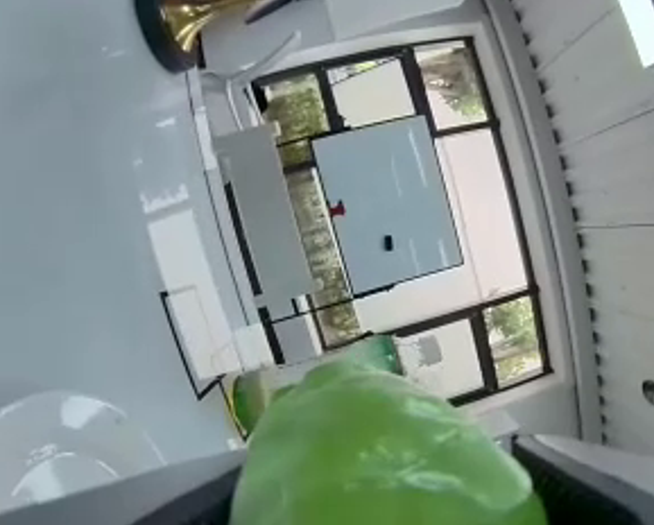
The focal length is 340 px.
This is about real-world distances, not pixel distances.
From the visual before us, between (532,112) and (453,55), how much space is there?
99.1 cm

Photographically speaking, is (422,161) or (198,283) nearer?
(198,283)

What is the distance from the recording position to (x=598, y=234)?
2.153 metres

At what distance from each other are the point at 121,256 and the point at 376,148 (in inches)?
91.22

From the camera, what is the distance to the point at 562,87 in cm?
218.8

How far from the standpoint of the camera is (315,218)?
3.024 m

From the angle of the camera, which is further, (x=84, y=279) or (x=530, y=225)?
(x=530, y=225)

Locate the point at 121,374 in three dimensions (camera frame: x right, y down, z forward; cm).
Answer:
(-13.8, 7.1, 21.1)

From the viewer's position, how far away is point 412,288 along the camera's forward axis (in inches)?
119.56

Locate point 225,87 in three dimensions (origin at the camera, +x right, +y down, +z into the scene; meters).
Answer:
(-0.398, -0.657, 1.231)

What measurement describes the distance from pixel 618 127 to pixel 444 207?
1.359 meters

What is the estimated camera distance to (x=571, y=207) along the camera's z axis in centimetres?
245.7

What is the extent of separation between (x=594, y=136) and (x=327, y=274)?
8.012 feet

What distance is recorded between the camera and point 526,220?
278.0cm

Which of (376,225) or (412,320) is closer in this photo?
(376,225)

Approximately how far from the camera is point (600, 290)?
221.9 cm

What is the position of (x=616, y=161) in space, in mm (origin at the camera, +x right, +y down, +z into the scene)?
(1955, -737, 1798)

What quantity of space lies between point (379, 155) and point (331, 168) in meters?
0.349

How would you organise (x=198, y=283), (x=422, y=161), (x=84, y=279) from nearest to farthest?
(x=84, y=279), (x=198, y=283), (x=422, y=161)

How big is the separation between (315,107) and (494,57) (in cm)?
170.7

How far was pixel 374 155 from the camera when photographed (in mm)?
2359

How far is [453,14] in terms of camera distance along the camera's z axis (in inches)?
102.32

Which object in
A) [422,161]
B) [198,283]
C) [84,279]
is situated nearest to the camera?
[84,279]
